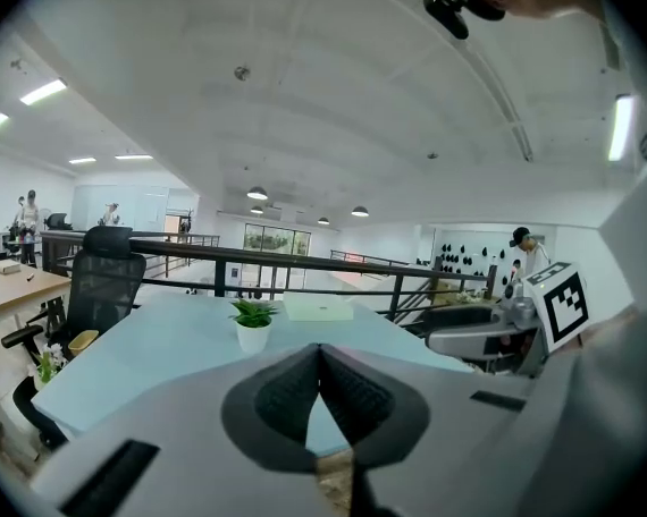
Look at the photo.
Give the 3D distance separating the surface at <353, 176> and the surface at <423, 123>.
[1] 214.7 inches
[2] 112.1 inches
2

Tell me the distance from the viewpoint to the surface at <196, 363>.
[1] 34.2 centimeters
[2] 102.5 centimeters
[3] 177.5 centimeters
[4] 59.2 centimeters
1

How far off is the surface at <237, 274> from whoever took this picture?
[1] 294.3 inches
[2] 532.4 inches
1

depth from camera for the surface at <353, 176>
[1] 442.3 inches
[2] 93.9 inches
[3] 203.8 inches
3

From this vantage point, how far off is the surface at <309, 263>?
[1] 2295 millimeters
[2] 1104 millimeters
2

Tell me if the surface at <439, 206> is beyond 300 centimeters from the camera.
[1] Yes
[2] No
1

